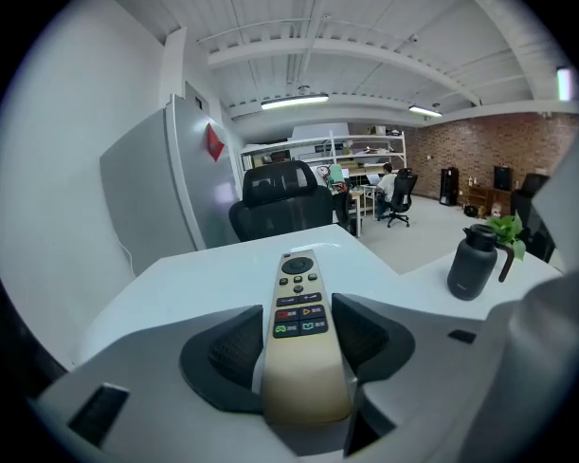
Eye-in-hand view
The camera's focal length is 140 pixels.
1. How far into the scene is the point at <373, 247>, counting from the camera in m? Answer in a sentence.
The point at <373, 247> has a depth from the camera of 1.99m.
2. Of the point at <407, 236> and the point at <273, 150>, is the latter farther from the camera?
yep
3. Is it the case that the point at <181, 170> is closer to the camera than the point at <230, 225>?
yep
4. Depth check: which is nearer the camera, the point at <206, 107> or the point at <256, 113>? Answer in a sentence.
Looking at the point at <206, 107> and the point at <256, 113>, what sits nearer the lens is the point at <206, 107>.
